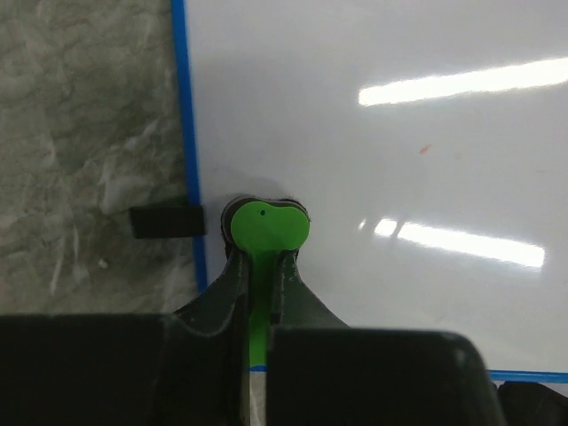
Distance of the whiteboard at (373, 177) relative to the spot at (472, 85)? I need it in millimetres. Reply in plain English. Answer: Going straight from the spot at (472, 85) to the whiteboard at (373, 177) covers 57 millimetres.
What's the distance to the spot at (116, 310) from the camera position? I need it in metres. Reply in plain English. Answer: The spot at (116, 310) sits 0.168 metres from the camera.
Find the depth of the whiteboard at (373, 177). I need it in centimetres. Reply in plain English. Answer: Seen from the camera, the whiteboard at (373, 177) lies at a depth of 15.9 centimetres.
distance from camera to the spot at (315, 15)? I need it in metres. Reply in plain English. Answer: The spot at (315, 15) lies at roughly 0.144 metres from the camera.
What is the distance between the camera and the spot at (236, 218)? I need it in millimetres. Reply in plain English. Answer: The spot at (236, 218) sits 131 millimetres from the camera.
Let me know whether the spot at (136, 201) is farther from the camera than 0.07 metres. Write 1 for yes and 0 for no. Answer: 1
